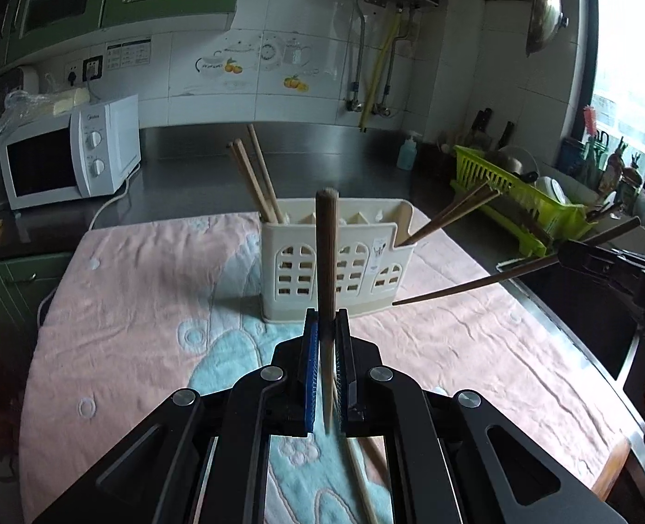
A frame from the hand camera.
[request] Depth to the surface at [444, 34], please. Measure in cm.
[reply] Close to 77.9 cm.
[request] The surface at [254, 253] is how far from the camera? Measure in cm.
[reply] Roughly 47.4 cm.
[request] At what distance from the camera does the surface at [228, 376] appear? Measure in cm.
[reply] About 28.4 cm.
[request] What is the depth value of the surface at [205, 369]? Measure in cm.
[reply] It's roughly 28.4 cm from the lens.
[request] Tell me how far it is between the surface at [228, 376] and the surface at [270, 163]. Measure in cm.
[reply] Straight line: 78.3 cm.
